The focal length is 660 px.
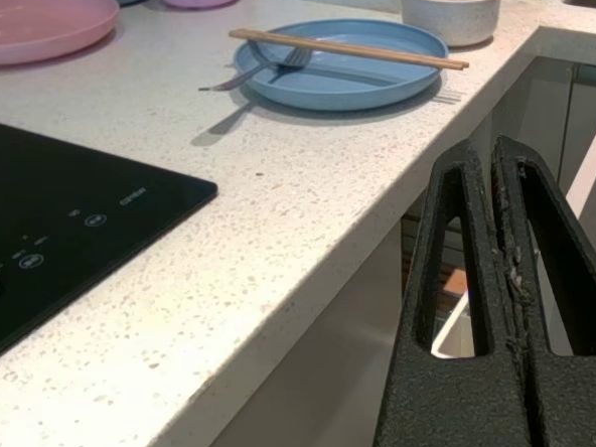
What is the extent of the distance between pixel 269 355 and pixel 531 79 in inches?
22.32

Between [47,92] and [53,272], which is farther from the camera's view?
[47,92]

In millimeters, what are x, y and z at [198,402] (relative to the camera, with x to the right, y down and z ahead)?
(-46, 85, 326)

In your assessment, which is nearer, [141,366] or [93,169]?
[141,366]

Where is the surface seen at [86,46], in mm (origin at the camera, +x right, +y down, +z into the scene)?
(-208, -178, 700)

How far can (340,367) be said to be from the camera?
521 mm

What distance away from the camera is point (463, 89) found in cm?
58.6

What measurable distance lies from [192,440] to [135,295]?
0.092 metres

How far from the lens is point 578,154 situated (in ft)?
2.602

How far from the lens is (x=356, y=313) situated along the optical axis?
1.725 feet

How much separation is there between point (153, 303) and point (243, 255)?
0.192 ft

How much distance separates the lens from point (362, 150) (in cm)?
50.1

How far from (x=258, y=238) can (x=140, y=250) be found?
0.225 ft

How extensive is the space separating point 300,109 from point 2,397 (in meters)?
0.325

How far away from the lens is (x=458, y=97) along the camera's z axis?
574mm

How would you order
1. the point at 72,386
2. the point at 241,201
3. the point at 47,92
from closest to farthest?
the point at 72,386
the point at 241,201
the point at 47,92

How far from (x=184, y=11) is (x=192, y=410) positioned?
60.0 cm

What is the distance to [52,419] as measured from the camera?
0.319 m

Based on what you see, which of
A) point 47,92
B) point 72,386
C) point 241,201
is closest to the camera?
point 72,386

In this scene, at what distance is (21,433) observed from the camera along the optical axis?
314mm

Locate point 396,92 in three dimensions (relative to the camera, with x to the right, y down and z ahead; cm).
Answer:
(8.3, -11.2, 54.6)

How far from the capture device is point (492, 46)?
673 mm

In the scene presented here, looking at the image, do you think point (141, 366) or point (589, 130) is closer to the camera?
point (141, 366)
